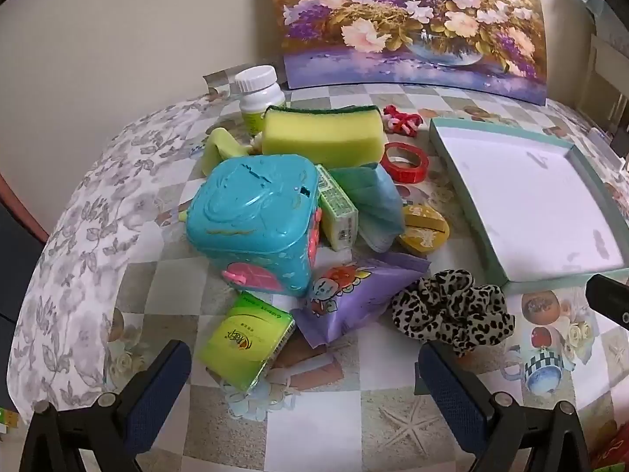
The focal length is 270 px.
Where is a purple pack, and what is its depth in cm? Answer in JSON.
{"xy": [347, 297], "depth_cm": 16.3}
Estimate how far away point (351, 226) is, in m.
0.208
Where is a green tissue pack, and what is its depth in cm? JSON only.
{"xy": [255, 331], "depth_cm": 18.0}
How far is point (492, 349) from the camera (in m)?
0.163
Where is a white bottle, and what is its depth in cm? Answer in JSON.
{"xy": [257, 82], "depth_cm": 25.1}
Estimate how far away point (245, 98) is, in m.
0.272
